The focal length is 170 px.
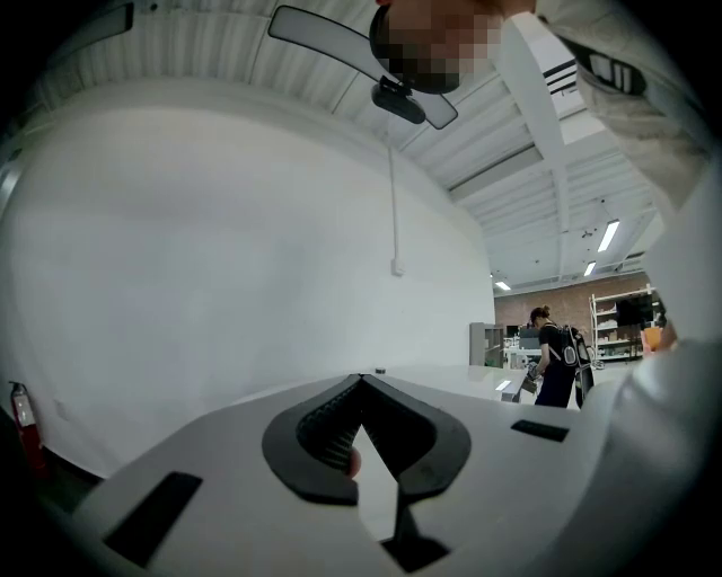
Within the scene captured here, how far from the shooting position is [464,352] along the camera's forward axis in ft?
4.517

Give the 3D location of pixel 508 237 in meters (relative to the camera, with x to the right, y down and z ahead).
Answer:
(2.746, -0.987, 2.514)

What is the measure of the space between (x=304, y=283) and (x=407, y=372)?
0.665m

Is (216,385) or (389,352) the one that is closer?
(216,385)

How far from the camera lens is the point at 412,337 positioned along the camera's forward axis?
1.020 m

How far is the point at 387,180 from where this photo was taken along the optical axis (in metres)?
1.168

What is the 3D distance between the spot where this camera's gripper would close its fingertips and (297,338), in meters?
0.626

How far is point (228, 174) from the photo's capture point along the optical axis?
57.6cm

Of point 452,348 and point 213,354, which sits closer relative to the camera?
point 213,354

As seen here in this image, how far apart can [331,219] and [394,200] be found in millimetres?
595

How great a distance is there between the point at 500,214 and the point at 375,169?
2190 mm

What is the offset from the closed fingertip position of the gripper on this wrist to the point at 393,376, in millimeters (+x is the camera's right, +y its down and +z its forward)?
(139, 342, 605)

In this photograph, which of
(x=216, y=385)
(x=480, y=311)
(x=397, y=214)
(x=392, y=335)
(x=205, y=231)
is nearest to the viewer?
(x=216, y=385)

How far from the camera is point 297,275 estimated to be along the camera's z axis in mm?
702

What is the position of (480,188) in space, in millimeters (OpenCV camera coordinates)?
(1301, -1109, 1473)

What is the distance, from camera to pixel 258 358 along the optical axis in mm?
561

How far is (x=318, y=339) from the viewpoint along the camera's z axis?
705 millimetres

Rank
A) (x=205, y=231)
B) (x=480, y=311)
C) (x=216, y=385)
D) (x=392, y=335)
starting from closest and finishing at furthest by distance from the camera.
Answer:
(x=216, y=385) → (x=205, y=231) → (x=392, y=335) → (x=480, y=311)

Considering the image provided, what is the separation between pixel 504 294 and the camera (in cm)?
509.7

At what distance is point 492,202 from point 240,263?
278.3 cm

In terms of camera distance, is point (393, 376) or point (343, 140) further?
point (343, 140)

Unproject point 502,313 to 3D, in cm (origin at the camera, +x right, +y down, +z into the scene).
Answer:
(524.8, 88.8, 521.0)

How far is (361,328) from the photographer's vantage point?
0.833m

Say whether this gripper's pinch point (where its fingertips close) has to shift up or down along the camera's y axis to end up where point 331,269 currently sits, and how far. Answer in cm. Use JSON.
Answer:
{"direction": "up", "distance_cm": 14.9}

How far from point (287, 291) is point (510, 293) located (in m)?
7.124

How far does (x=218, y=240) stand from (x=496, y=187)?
8.103 ft

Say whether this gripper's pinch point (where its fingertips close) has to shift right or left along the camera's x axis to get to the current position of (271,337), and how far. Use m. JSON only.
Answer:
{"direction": "left", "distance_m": 0.354}
